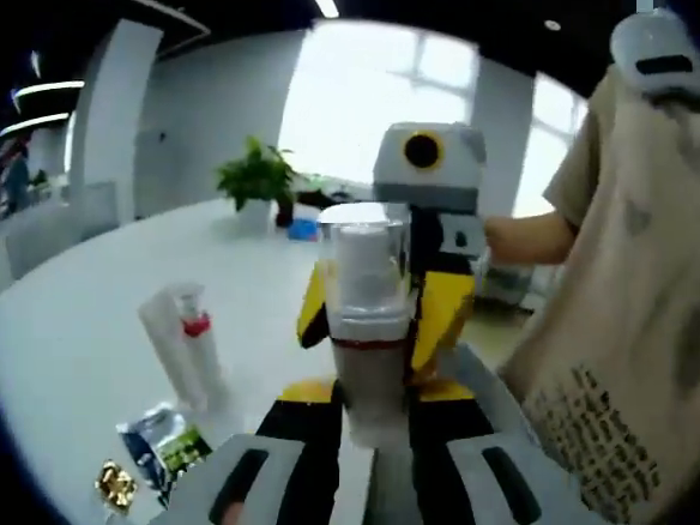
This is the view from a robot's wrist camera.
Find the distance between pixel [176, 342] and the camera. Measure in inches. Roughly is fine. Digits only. 9
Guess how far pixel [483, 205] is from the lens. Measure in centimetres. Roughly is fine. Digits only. 205
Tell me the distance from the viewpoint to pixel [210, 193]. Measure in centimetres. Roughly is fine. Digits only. 236
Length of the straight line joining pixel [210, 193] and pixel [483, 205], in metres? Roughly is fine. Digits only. 2.73
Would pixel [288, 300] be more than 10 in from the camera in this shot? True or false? True
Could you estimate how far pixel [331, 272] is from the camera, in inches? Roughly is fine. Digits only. 3
